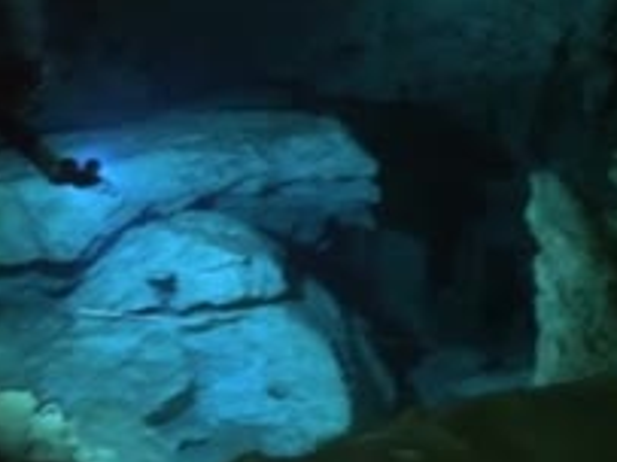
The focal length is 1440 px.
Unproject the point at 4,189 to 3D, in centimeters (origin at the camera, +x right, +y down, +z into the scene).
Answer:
(-260, -35, 1232)

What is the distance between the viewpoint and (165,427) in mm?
12405

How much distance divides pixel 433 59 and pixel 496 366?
3742mm

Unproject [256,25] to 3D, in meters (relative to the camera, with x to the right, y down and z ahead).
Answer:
(-0.63, -2.50, 17.47)

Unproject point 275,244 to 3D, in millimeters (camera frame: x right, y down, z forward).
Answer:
(-314, 126, 13552)

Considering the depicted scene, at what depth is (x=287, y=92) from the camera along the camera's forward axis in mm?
17678

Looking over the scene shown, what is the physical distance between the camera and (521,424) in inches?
316

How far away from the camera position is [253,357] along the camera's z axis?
12.9 m

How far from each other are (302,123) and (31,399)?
4.01 m

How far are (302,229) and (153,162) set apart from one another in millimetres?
2199

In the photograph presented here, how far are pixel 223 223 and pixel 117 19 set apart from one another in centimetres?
491

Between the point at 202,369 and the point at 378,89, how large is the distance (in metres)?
6.10

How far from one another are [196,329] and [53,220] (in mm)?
1573

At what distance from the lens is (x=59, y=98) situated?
1659cm

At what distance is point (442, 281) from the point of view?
17.9 m

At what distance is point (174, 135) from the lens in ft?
45.0

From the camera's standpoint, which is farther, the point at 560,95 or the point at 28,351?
the point at 560,95

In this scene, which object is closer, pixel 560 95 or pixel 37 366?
pixel 37 366

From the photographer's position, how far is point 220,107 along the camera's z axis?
15337 mm

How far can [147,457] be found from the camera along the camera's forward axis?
39.2 feet
